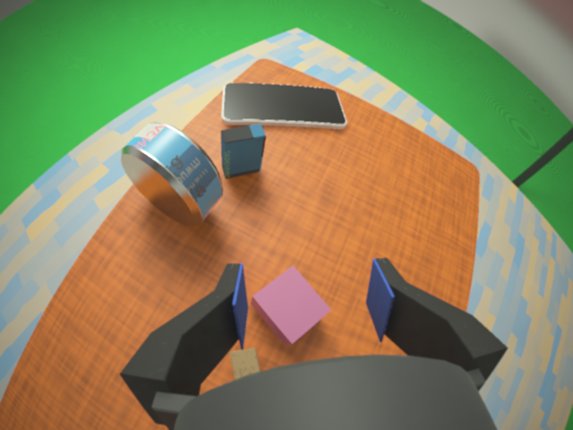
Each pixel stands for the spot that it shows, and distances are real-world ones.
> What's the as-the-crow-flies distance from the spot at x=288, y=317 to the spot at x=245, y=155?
0.139 meters
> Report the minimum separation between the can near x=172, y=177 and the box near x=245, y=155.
0.027 meters
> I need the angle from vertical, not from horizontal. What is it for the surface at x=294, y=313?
90°
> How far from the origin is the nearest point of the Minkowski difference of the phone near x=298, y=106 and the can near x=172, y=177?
0.086 meters
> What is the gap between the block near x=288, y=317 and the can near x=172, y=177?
0.067 meters
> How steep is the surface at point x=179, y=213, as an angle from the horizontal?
90°
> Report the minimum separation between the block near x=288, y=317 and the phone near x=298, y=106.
0.167 meters
